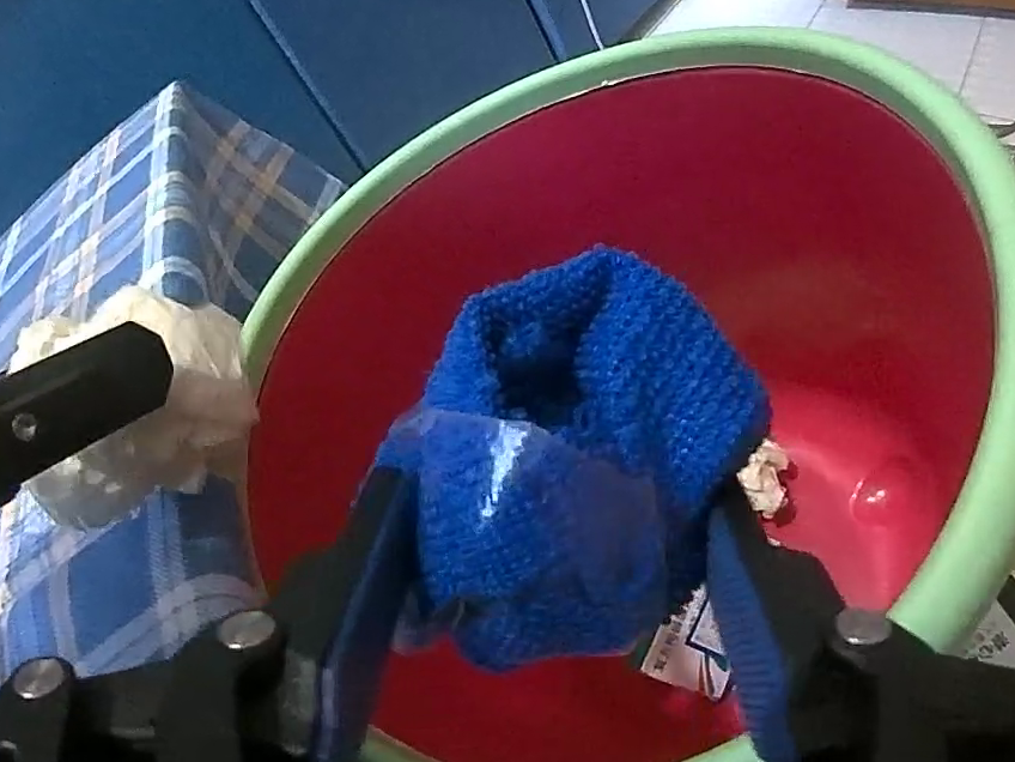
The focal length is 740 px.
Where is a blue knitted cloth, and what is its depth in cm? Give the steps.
Pixel: (576, 434)
Endpoints: (461, 650), (677, 282)
Apparent size = sqrt((677 - 461)^2 + (650 - 282)^2) = 427 px
True size ≈ 6.7 cm
Depth = focal length * true size / apparent size = 740 * 6.7 / 427 = 11.6 cm
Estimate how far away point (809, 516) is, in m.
0.358
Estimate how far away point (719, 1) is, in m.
1.272
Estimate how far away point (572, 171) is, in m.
0.284
